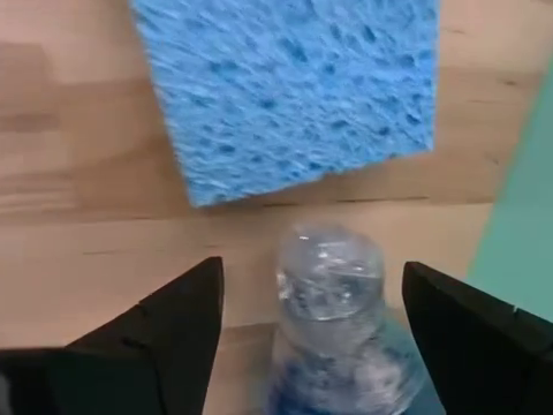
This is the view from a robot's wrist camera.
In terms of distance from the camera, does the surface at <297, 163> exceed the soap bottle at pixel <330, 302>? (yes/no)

no

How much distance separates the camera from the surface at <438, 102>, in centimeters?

The depth is 10.4cm.

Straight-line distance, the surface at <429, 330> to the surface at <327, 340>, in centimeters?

Around 2.9cm, point to point.

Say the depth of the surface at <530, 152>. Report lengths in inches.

Roughly 4.7in.

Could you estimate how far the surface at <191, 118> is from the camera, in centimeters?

Close to 7.3cm.

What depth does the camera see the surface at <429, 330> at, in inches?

The surface at <429, 330> sits about 3.5in away.

